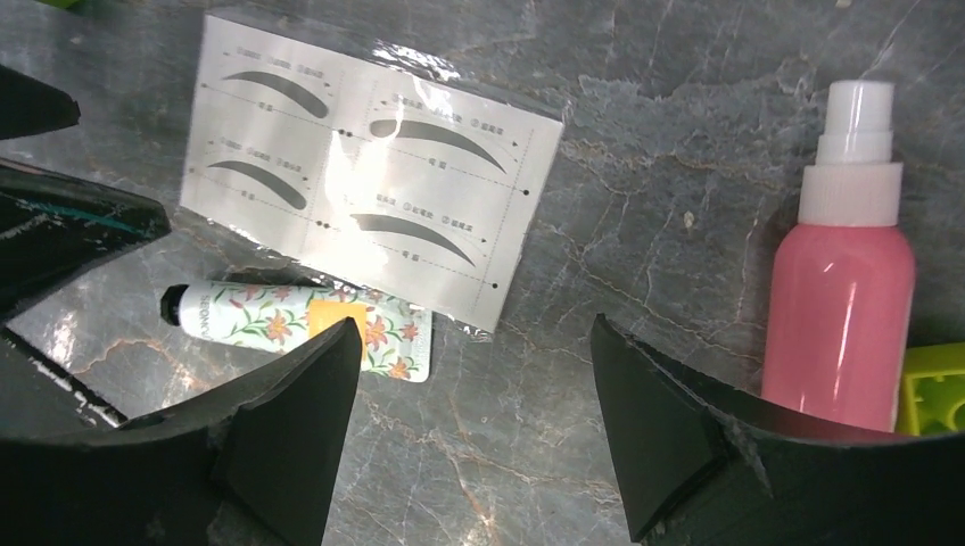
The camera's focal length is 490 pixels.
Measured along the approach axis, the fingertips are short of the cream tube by three centimetres.
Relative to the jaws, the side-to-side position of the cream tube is eight centimetres left.
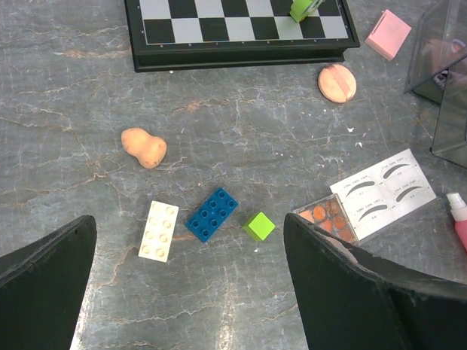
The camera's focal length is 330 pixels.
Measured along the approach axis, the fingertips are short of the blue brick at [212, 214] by fourteen centimetres.
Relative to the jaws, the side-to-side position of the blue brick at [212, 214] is three centimetres right.
